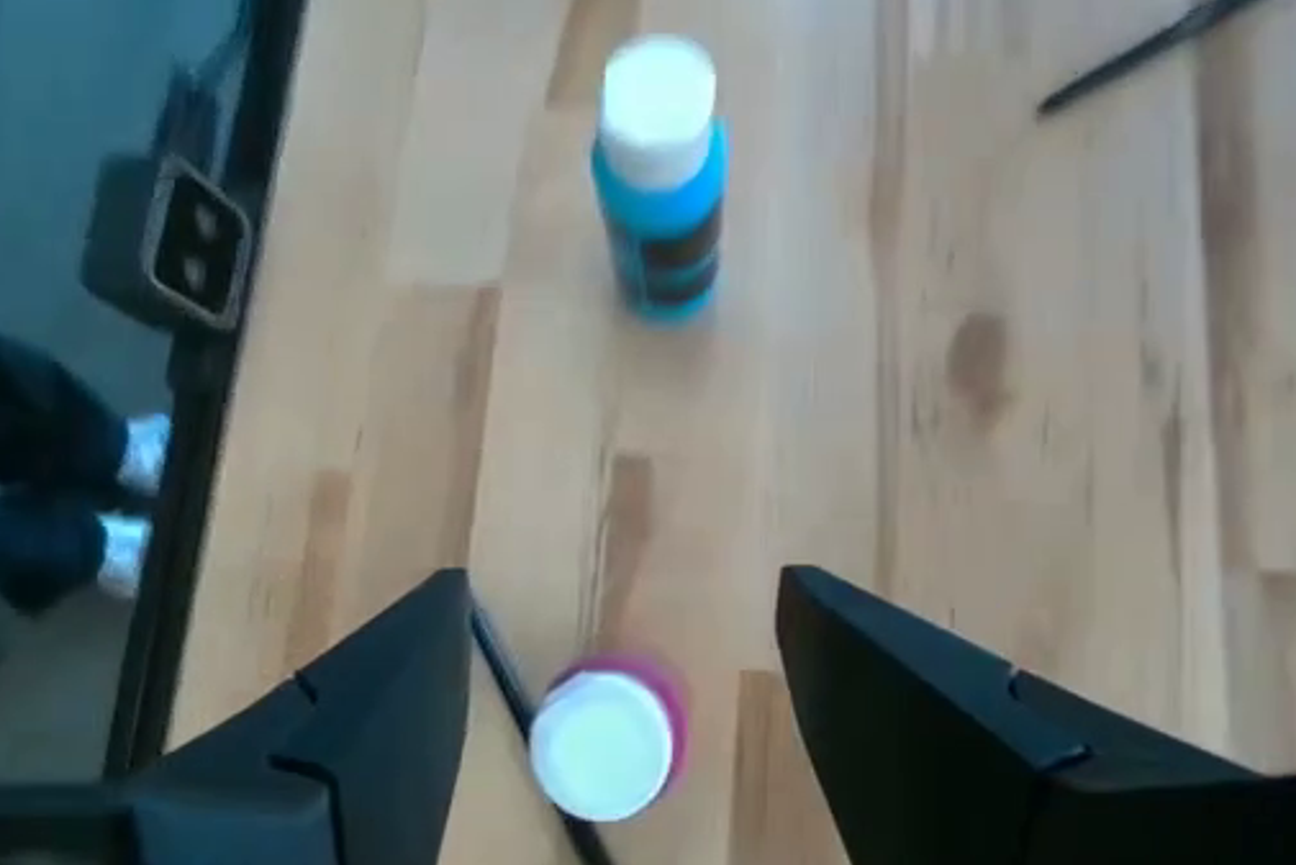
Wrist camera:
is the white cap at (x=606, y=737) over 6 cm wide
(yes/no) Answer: no
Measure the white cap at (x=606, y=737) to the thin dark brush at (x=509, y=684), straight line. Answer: approx. 10.4 cm
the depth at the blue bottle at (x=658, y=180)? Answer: approx. 19.6 cm
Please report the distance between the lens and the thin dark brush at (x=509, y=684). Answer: approx. 25.8 cm
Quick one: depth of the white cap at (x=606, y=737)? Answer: approx. 15.8 cm
